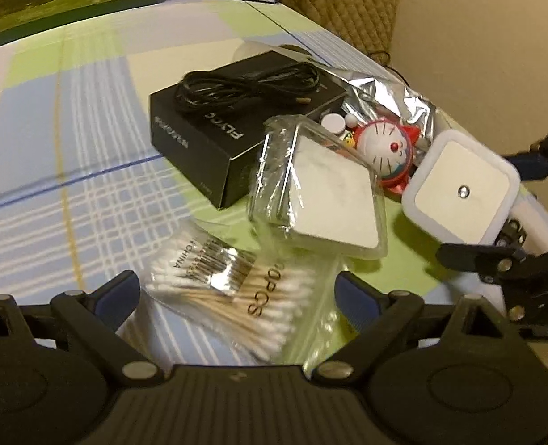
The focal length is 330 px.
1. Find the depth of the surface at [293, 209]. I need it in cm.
15.8
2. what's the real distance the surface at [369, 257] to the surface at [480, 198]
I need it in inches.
3.0
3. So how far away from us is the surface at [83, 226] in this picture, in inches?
7.0
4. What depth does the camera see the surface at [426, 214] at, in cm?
18.2
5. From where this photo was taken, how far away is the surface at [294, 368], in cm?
6.5
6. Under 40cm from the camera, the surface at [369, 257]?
yes
